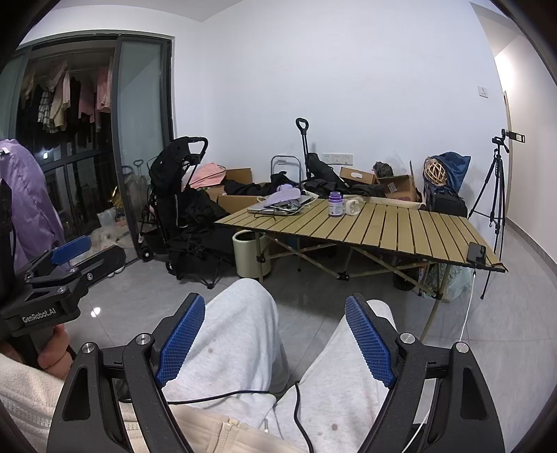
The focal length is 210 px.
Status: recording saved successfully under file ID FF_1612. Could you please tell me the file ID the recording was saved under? The recording was saved under file ID FF_1612.
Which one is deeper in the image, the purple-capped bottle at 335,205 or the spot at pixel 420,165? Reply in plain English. The spot at pixel 420,165 is deeper.
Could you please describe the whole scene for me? This is a room with white walls and a grey tiled floor, seen past black gripper jaws with blue pads. A seated person in light trousers faces a low slatted table with a few items on it, and another gripper-like device is at the left edge. Boxes, bags and a stroller are gathered towards the back, with a tripod on the right and clothes hanging beyond a glass door on the left.
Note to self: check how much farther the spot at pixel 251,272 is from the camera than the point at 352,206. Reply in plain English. Around 0.4 m, I think.
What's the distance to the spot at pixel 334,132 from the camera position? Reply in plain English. About 1.5 m.
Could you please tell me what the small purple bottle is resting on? On the slatted table.
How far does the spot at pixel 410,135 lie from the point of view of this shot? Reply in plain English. It's roughly 1.2 m from the lens.
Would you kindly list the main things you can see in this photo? I can see a slatted folding table, a bottle, cardboard boxes, a black stroller, a tripod, hanging clothes, a person's legs and black and blue gripper jaws.
